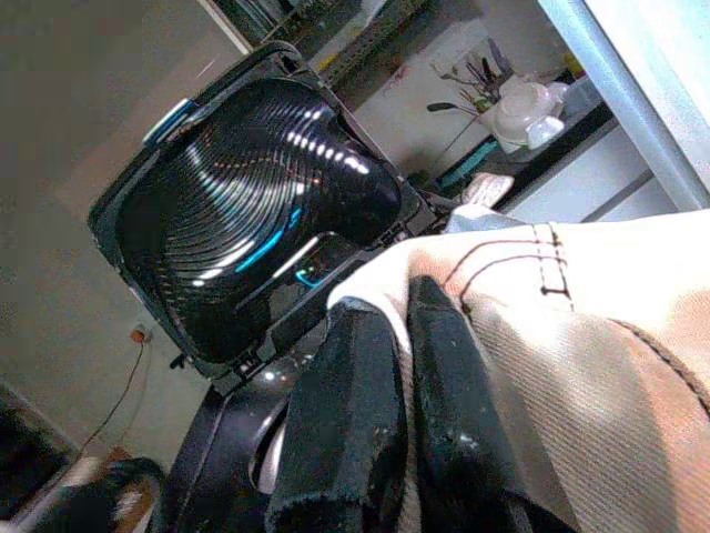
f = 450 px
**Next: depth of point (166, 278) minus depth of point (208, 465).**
Looks like 6.1 inches.

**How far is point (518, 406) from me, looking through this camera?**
Maybe 2.6 inches.

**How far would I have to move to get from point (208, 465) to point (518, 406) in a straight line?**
They're about 24.9 inches apart.

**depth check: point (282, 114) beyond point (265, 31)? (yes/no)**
no

